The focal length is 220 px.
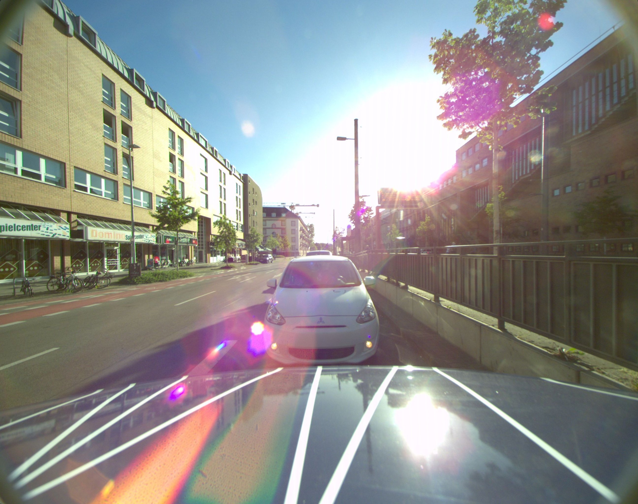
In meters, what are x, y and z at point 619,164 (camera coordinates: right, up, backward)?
(26.97, 8.12, -20.16)

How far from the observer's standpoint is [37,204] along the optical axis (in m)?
13.8

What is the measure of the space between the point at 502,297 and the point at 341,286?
268 centimetres

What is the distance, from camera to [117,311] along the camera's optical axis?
289 inches

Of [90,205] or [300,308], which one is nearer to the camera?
[300,308]

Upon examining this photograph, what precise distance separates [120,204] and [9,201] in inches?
280

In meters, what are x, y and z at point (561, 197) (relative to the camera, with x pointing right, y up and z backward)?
(27.03, 6.39, -25.16)

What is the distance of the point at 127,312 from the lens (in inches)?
278

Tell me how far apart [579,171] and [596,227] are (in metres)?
8.65

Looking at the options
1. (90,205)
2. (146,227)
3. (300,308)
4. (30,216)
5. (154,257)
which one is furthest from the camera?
(154,257)

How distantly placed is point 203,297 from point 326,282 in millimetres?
6164

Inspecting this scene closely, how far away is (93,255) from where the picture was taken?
1807 cm

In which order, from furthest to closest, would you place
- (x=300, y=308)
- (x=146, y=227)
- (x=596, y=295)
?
1. (x=146, y=227)
2. (x=300, y=308)
3. (x=596, y=295)

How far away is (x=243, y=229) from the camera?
51144mm

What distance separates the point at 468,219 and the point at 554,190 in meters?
17.3

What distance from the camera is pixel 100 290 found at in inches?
479

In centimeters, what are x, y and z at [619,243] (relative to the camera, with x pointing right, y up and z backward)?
(2706, 103, -2025)

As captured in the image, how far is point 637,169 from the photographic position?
19040 millimetres

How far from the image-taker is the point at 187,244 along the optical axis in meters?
28.3

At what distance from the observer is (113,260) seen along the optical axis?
1970cm

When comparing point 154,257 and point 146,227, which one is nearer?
point 146,227

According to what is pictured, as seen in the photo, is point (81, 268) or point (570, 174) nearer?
point (81, 268)

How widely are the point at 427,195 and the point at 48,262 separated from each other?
6362 cm
